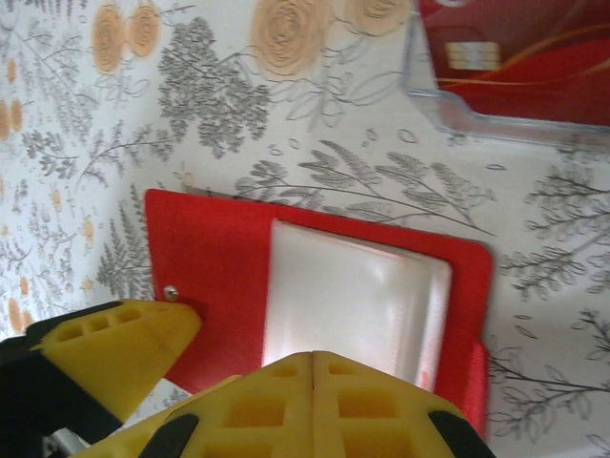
(1) Tell me how far into the scene pixel (520,412) sits, measured from the camera. Answer in cm. Leave out the unit.
Solution: 11.1
(2) Out of pixel (7,305) and pixel (317,228), which one is the farther away?
Solution: pixel (7,305)
(3) Which object lies further away from the lens, pixel (130,125) or pixel (193,132)?
Solution: pixel (130,125)
(4) What's the spatial distance between pixel (193,132) and pixel (317,228) in cm? Leave out the unit.
Solution: 9.1
(5) Between pixel (520,412) and pixel (7,305), what's the distance in cm? Leave out the unit.
Solution: 50.1
(6) How far away does pixel (113,340) sit from the point where this was shot in cm? Leave out the unit.
Solution: 16.1
(7) Depth reading at pixel (340,246) in cm? Leave out the unit.
Solution: 14.1
(8) Measure the straight-line distance from pixel (340,246) to pixel (130,125). Answer in cm. Leave out the unit.
Solution: 16.1
